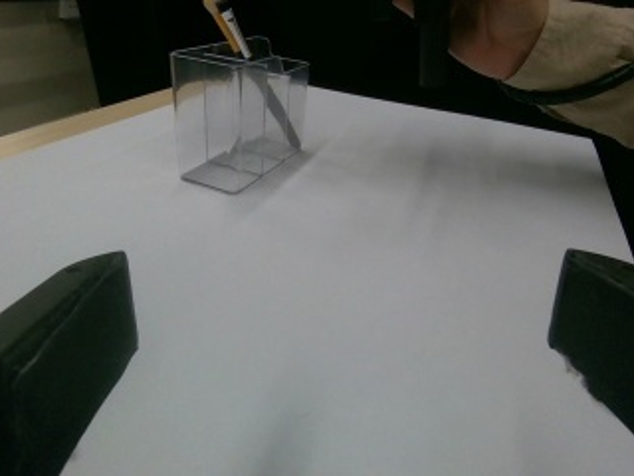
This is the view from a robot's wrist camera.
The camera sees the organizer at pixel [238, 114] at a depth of 12.4 in.
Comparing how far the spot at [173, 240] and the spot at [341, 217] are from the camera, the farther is the spot at [341, 217].
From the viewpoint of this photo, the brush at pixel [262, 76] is 12.8 in away.
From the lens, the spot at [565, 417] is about 7.9 in away.
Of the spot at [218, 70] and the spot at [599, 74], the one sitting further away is the spot at [599, 74].
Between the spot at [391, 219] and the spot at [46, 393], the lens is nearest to the spot at [46, 393].
